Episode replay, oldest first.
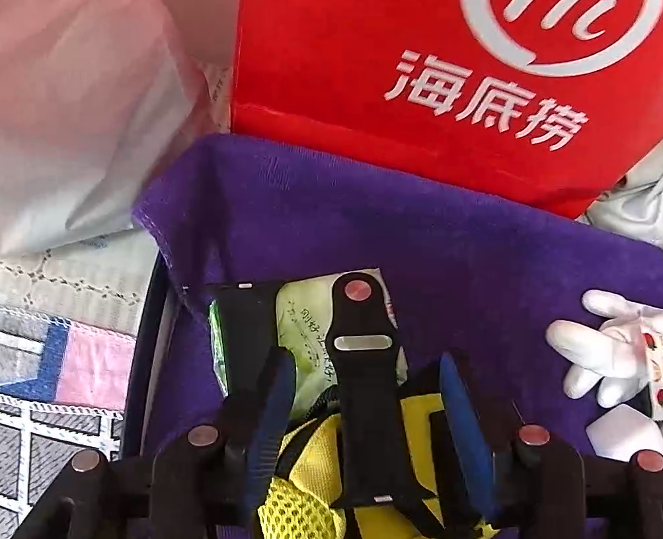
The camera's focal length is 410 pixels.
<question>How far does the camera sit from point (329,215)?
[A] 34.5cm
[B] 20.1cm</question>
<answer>B</answer>
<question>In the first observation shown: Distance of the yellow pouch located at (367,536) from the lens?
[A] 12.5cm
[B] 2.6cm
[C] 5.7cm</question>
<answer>A</answer>
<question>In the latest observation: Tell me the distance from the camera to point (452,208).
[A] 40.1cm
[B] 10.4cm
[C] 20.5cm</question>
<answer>C</answer>
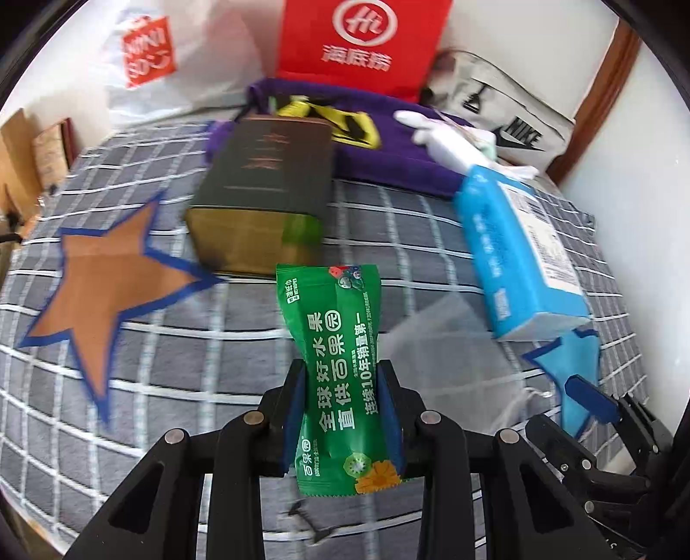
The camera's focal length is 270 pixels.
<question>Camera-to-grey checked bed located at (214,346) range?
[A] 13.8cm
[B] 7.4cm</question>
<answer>A</answer>
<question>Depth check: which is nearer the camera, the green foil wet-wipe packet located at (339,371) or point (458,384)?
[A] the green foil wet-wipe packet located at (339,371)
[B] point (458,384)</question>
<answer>A</answer>
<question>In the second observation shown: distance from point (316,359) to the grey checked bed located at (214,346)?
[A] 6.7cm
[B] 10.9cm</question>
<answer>A</answer>
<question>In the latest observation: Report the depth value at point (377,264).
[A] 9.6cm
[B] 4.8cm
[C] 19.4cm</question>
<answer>C</answer>
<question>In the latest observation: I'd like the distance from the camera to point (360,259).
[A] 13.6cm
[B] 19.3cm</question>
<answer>B</answer>
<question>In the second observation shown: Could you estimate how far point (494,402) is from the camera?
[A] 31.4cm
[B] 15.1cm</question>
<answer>B</answer>
